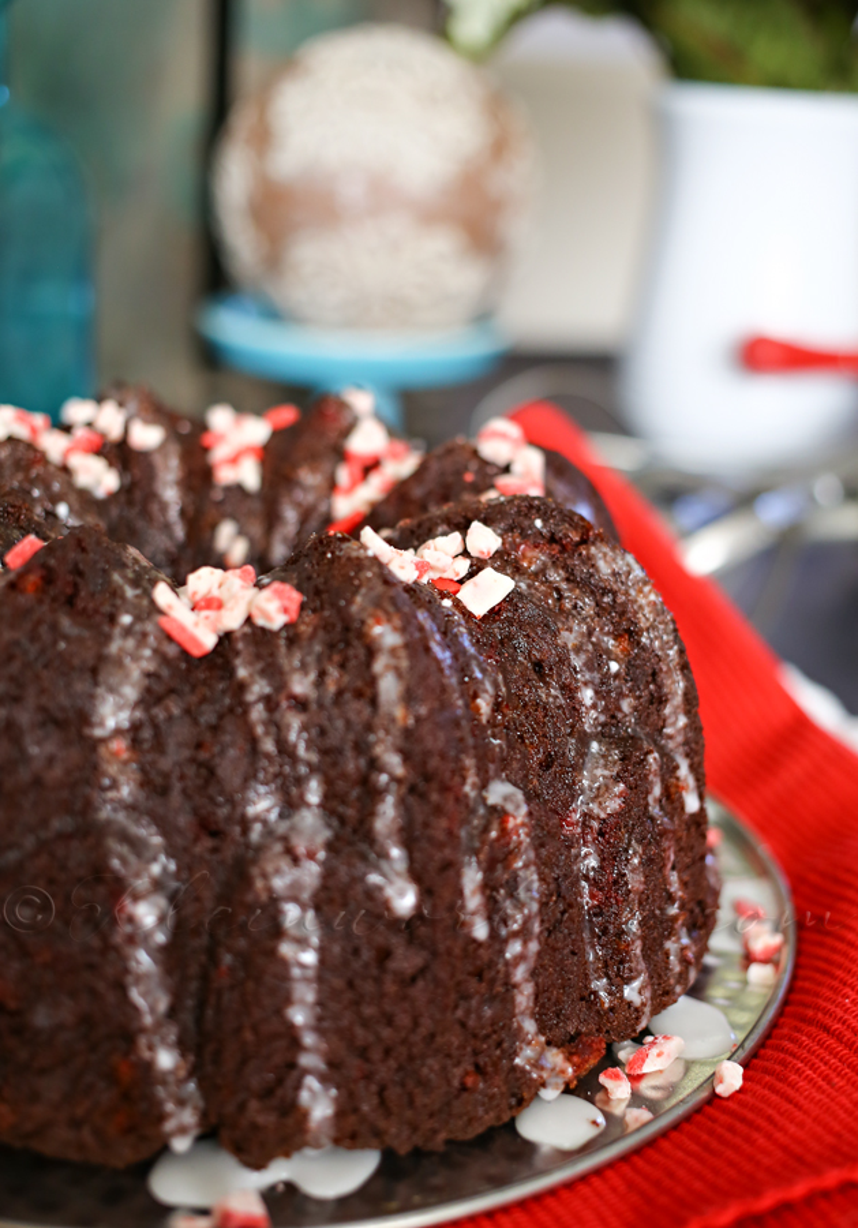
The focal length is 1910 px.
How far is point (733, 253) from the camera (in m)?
0.66
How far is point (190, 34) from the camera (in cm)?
71.1
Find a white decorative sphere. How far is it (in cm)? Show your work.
Position in the image: (374, 183)
Edge pixels: (216, 221), (529, 145)
Span in the image = √((529 − 216)² + (221 − 145)²) = 322 px
True span ≈ 10.1 cm
Depth = focal length × true span ÷ span in the image = 1910 × 10.1 ÷ 322 = 59.9 cm
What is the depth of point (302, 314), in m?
0.63
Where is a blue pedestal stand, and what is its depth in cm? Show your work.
Position in the image: (347, 352)
Edge pixels: (199, 330), (489, 369)
Span in the image = √((489 − 199)² + (369 − 330)²) = 293 px
True span ≈ 9.4 cm
Depth = focal length × true span ÷ span in the image = 1910 × 9.4 ÷ 293 = 61.3 cm
